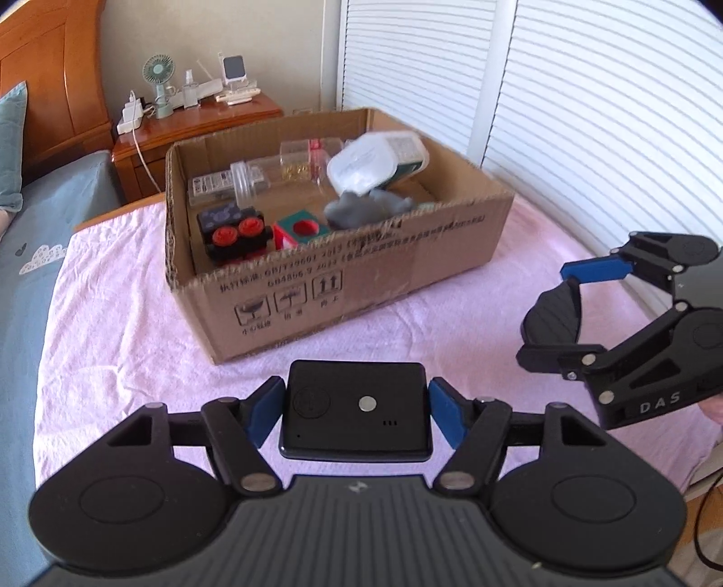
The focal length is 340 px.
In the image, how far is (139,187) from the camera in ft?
2.364

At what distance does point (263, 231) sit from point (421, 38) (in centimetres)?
80.1

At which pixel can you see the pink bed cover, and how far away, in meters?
(136,325), 0.229 meters

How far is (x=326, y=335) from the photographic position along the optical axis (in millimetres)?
235

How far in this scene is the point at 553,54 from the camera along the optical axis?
1.253 ft

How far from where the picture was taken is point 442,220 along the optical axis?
0.706ft

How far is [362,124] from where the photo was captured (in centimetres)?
39.4

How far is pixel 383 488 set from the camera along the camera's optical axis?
58 mm

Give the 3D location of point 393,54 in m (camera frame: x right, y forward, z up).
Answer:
(0.106, 0.793, 0.733)

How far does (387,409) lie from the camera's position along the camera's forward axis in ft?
0.446

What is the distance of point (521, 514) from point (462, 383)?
0.575 ft

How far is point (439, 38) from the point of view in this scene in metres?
0.617

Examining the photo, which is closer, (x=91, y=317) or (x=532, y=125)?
(x=91, y=317)

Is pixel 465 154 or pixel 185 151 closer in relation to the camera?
pixel 185 151

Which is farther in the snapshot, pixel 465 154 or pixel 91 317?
pixel 465 154

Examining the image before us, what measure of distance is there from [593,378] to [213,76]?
50.90 inches

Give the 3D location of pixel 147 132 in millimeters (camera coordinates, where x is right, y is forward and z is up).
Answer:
(-573, 700, 467)

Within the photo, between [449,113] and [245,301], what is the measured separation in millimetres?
766
